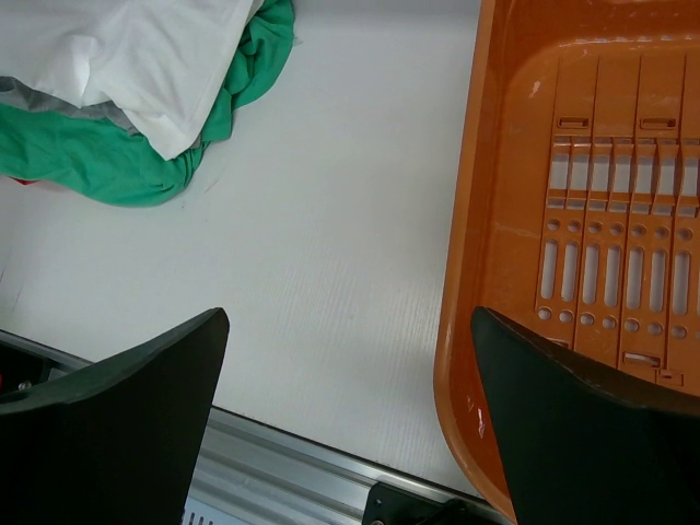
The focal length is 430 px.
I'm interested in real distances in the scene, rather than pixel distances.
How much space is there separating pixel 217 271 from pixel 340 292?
5.78 inches

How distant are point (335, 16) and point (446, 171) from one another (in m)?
0.234

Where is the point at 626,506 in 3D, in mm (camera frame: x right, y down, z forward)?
(46, 40, 70)

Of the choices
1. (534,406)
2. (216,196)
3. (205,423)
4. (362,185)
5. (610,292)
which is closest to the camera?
(534,406)

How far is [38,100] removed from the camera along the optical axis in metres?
0.474

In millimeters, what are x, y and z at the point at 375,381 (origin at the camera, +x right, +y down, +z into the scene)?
(23, 106, 402)

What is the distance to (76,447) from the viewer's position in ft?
0.232

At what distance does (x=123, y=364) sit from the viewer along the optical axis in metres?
0.094

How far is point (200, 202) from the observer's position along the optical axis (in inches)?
19.45

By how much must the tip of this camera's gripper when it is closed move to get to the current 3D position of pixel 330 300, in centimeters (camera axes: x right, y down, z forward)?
(-1.9, 1.5, 27.9)

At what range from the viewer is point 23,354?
51.4cm

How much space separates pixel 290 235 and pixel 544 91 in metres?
0.279

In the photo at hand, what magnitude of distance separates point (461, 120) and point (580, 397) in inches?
15.29

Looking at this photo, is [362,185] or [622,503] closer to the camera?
[622,503]

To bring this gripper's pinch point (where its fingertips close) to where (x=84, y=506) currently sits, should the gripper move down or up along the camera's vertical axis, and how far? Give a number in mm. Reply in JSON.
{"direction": "down", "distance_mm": 25}

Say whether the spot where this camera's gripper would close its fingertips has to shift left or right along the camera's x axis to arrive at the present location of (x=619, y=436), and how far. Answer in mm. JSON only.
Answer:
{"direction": "right", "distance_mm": 45}

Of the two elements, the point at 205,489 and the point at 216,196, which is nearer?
the point at 205,489

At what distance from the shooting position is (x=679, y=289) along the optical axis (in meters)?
0.327

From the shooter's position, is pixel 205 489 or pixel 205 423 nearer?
pixel 205 423

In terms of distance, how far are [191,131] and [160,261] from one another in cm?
15.3

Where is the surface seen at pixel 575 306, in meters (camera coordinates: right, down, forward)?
(0.183, 0.032, 0.346)

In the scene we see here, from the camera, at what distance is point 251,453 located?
425 mm

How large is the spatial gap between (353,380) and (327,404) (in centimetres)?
3.5

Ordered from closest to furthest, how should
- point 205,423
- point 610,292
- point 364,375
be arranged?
point 205,423, point 610,292, point 364,375

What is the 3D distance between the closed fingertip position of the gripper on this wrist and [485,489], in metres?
0.129

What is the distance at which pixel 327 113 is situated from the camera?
1.531 feet

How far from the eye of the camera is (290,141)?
0.474 meters
